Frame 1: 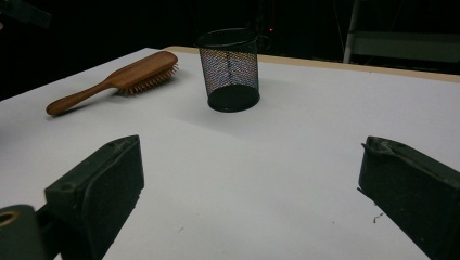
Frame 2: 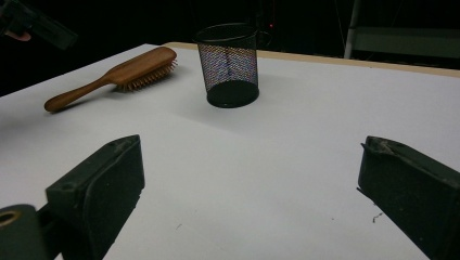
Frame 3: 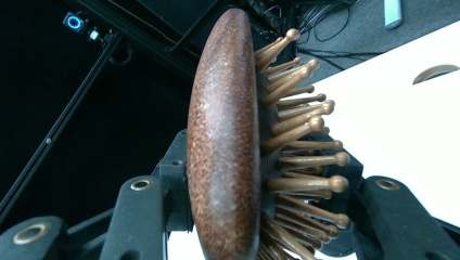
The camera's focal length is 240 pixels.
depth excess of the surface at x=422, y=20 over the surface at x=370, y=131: 28.3in
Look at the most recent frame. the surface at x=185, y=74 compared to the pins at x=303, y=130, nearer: The pins at x=303, y=130
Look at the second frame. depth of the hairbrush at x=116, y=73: 16.3in
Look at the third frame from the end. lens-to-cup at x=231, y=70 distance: 12.1in
